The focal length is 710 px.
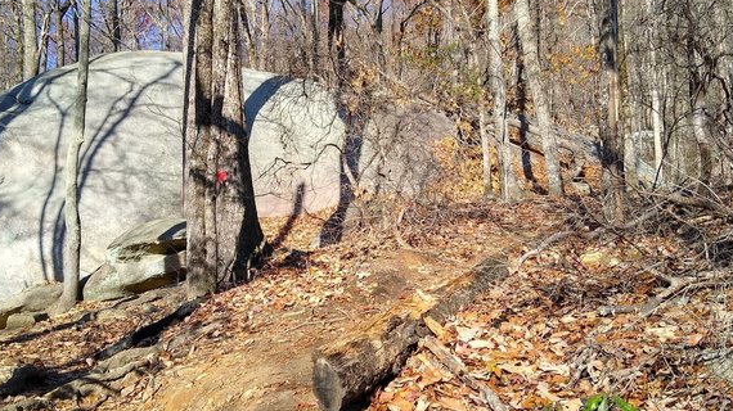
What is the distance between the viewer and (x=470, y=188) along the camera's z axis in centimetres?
1523

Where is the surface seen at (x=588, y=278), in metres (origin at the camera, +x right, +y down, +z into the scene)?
(2.00, 0.66, 6.45)

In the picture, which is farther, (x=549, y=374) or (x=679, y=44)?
(x=679, y=44)

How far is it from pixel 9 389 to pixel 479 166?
10.8 m

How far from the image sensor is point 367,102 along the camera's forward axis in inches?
534

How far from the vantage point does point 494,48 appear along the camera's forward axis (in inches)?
518

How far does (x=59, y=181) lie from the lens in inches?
528

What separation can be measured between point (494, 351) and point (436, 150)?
9.75m

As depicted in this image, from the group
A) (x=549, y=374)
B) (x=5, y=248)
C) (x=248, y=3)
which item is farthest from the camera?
(x=248, y=3)

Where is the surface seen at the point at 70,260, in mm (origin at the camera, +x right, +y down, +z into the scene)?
(-4820, 889, 11433)

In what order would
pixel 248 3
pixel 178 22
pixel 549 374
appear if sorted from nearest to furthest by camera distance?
pixel 549 374, pixel 248 3, pixel 178 22

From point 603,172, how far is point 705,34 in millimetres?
2817

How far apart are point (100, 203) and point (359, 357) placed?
376 inches

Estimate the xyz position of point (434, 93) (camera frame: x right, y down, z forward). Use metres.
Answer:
(1.41, -2.35, 14.85)

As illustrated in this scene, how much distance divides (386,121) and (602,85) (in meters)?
4.17

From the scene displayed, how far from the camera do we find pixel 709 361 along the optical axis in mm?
4679

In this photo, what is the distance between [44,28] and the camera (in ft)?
54.2

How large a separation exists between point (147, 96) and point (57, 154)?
229 cm

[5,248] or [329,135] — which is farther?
[329,135]

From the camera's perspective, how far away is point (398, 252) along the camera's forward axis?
32.5ft

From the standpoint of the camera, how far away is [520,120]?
1761 cm

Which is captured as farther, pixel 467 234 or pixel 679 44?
pixel 467 234

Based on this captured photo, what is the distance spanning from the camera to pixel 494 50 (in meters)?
13.2
